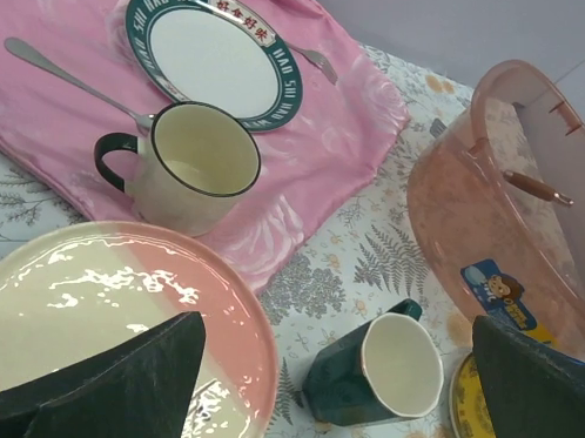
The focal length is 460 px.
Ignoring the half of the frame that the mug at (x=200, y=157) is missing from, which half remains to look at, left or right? left
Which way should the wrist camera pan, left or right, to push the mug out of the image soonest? right
